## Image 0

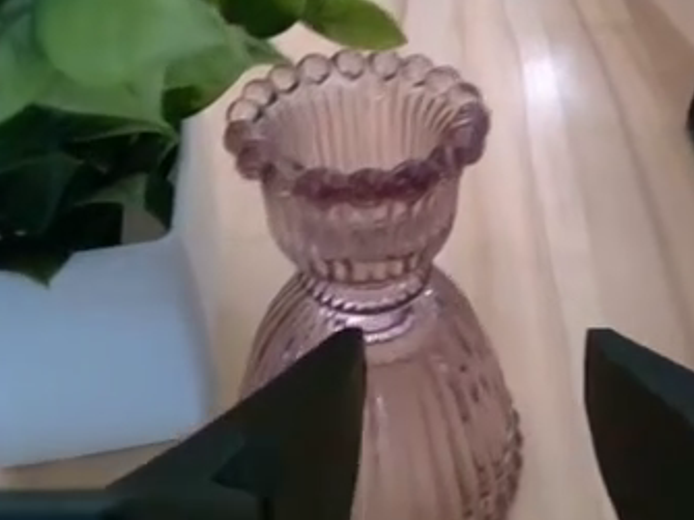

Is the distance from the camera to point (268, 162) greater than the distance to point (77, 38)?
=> Yes.
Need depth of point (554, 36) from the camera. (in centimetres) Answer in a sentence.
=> From the viewpoint of this photo, point (554, 36) is 31.3cm away.
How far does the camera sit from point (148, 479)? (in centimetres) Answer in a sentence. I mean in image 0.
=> Point (148, 479) has a depth from the camera of 6.2cm.
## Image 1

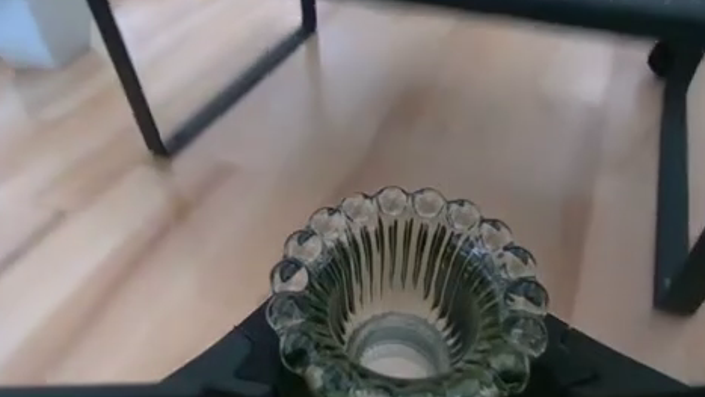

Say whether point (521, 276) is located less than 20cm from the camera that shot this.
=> Yes.
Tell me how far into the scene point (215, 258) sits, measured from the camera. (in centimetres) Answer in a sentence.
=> Looking through the camera, point (215, 258) is about 25.9cm away.
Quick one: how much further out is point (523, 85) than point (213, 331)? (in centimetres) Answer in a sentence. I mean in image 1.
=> The depth gap between point (213, 331) and the farther point (523, 85) is 14.9cm.
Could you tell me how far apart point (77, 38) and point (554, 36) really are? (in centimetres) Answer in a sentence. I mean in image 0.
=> The 3D distance between point (77, 38) and point (554, 36) comes to 29.8cm.
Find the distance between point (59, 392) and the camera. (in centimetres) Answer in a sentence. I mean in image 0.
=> Point (59, 392) appears at a camera distance of 14.6cm.
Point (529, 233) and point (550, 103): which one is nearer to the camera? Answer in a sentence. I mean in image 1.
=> Between point (529, 233) and point (550, 103), the lens is nearest to point (529, 233).
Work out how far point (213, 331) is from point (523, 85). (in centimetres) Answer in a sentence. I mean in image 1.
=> The Euclidean distance from point (213, 331) to point (523, 85) measures 28.7cm.
